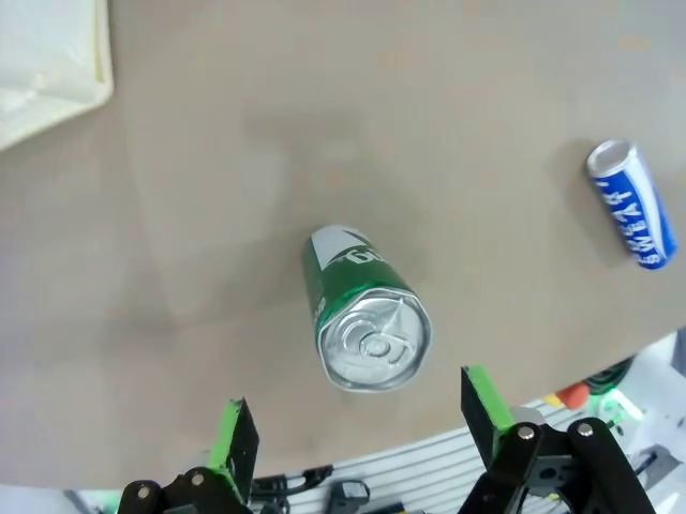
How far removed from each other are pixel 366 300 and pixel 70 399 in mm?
338

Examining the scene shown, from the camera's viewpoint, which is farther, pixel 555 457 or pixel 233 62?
pixel 233 62

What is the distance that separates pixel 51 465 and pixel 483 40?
60.8cm

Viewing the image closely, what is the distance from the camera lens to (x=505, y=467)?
0.083m

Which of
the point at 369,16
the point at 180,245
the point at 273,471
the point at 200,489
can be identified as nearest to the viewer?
the point at 200,489

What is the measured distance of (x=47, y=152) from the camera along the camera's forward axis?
23.5 cm

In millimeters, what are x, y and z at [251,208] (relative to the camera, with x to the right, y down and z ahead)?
(-75, -52, 282)

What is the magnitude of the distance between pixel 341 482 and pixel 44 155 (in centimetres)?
56.1

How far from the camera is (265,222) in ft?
0.941

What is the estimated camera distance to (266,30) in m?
0.232

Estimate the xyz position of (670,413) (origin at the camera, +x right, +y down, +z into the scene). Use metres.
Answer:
(0.553, 0.236, 0.479)

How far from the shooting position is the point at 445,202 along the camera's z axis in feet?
0.977

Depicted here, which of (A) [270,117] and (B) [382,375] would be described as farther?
(A) [270,117]

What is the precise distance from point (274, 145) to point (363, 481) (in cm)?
50.8

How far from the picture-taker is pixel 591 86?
264mm

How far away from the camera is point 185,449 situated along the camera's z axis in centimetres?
33.6

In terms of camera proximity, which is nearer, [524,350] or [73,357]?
[73,357]

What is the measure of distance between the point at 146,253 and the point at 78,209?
2.78 inches

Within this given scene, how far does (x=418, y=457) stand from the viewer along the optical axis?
22.17 inches

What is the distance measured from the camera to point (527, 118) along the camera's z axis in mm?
274

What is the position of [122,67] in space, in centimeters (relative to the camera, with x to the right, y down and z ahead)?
(-16.8, -15.4, 22.0)

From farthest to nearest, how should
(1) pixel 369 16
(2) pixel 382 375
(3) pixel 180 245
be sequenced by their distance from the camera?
(3) pixel 180 245
(1) pixel 369 16
(2) pixel 382 375

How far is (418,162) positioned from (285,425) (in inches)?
10.31
